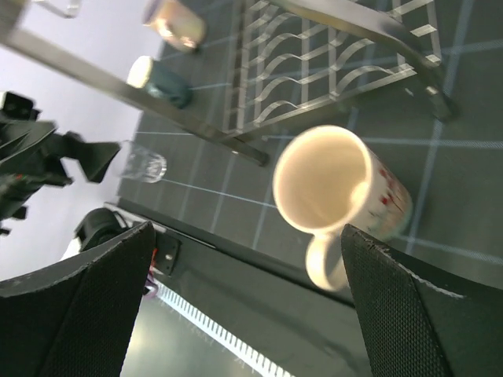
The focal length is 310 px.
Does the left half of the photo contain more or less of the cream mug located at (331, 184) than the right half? Less.
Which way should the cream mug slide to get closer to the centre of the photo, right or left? Left.
